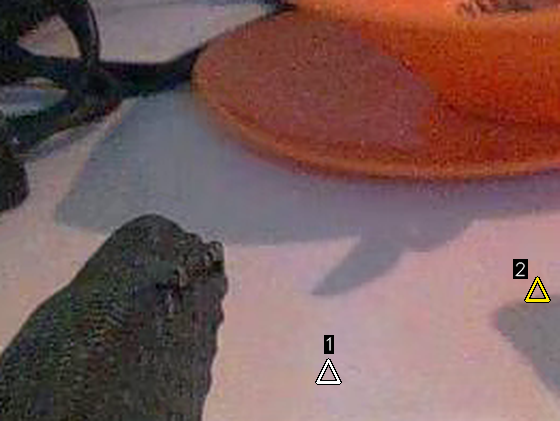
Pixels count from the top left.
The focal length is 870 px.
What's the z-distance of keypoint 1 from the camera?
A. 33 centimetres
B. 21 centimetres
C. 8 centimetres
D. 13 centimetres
B.
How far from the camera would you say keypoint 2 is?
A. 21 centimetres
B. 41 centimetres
A.
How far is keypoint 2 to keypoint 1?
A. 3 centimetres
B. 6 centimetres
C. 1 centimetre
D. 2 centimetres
B.
